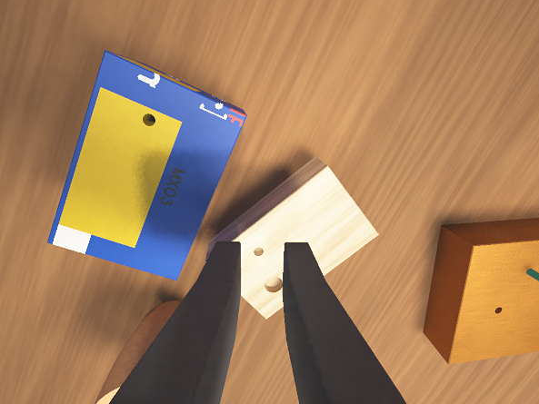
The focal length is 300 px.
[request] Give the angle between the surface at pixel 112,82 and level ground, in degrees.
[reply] ~0 degrees.
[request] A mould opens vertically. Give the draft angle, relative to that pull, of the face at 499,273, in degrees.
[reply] ~90 degrees.
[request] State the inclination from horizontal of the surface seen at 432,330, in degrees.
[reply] ~90 degrees.
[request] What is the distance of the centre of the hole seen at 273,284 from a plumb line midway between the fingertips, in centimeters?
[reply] ~4 cm.
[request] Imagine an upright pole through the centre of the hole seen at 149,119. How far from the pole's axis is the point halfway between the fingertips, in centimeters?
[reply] ~7 cm.
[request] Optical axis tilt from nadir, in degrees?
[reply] ~21 degrees.
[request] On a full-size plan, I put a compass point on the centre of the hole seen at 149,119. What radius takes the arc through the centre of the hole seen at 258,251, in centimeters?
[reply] ~9 cm.
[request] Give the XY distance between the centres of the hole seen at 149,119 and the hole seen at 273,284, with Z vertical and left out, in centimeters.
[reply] ~11 cm.
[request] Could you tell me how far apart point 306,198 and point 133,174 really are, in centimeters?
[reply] ~8 cm.
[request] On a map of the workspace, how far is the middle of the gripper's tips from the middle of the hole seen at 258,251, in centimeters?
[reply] ~2 cm.
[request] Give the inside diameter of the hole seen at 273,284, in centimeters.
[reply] ~1 cm.
